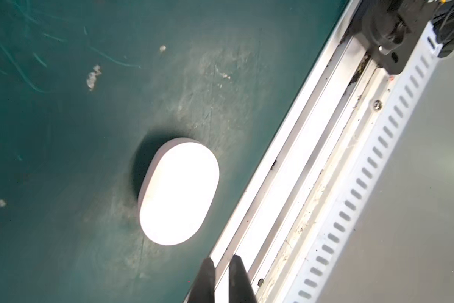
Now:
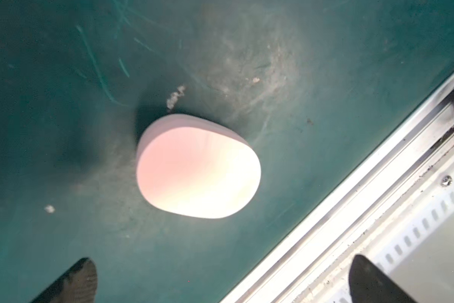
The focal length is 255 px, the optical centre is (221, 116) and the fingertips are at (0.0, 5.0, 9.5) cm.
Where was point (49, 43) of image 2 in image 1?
out of view
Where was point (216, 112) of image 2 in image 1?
[135, 82]
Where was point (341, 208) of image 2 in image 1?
[288, 152]
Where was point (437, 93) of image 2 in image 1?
[336, 30]
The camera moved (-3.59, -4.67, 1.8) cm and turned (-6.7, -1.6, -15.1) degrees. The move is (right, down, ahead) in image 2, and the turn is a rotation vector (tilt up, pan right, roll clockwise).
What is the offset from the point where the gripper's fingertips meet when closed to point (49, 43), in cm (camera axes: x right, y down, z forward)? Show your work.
Same point in image 1: out of view, so can't triangulate
Depth by eye ≈ 10.2 cm
Right of the camera = (x − centre x) × depth ÷ focal length = (49 − 221) × 10.2 ÷ 255 = -6.9 cm
Down from the camera = (y − centre y) × depth ÷ focal length = (43 − 116) × 10.2 ÷ 255 = -2.9 cm
Offset = (right, down, depth) − fingertips = (-6.9, -2.9, 10.2) − (0.0, 5.0, 9.5) = (-6.9, -7.9, 0.7) cm
Between the fingers? no
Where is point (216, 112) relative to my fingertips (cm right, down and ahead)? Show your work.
Same point in image 1: (135, 82)
Lens distortion: small
Without the rotation = (135, 82) rotated by (6.7, 1.6, 15.1) degrees = (156, 31)
Shift in y = 31 − 112 = -81 px
Pixels from centre = 31 − 116 = -85 px
Depth = (focal length × move down − pixels from centre × move ahead) ÷ shift = (255 × (-4.67) − (-85) × 1.8) ÷ (-81) = (-1190.85 − (-153)) ÷ (-81) = -1037.85 ÷ (-81) = 12.8 cm
Right of the camera = (x − centre x) × depth ÷ focal length = (216 − 221) × 12.8 ÷ 255 = -0.3 cm
Down from the camera = (y − centre y) × depth ÷ focal length = (112 − 116) × 12.8 ÷ 255 = -0.2 cm
Offset = (right, down, depth) − fingertips = (-0.3, -0.2, 12.8) − (0.0, 5.0, 9.5) = (-0.3, -5.2, 3.3) cm
Between the fingers? no
